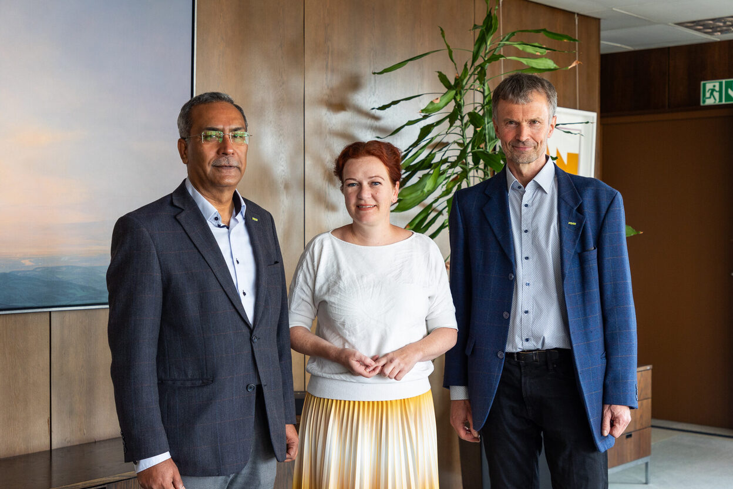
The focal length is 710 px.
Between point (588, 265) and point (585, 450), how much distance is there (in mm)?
559

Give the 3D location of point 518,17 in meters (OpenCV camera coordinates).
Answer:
(1.09, -1.63, 5.11)

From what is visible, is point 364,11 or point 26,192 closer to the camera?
point 26,192

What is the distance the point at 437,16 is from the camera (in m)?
4.60

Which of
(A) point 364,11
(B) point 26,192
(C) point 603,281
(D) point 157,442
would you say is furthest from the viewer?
(A) point 364,11

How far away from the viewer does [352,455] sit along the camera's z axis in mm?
2166

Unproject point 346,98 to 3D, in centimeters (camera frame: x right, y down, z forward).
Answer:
(-11, -84, 412)

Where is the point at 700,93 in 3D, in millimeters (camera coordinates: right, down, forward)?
(2953, -1330, 6301)

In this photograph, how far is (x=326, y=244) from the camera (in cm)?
229

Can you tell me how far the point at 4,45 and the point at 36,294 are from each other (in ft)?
3.32

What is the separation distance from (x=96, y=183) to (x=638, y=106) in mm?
5297

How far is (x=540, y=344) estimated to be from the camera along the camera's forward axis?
2.20 m

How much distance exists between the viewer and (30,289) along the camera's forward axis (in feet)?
9.64

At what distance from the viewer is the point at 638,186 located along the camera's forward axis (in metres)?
6.80

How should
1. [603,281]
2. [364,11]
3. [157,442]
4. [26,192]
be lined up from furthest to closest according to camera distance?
[364,11] → [26,192] → [603,281] → [157,442]

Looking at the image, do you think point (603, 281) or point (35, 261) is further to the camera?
point (35, 261)

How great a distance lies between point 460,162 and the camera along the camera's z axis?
4176mm

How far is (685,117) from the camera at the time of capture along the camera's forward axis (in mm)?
6504

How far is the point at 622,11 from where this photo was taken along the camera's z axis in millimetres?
5363

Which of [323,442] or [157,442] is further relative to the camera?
[323,442]

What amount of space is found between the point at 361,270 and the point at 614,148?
5.44 m

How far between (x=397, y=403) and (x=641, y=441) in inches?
125

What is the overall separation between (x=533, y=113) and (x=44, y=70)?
80.2 inches
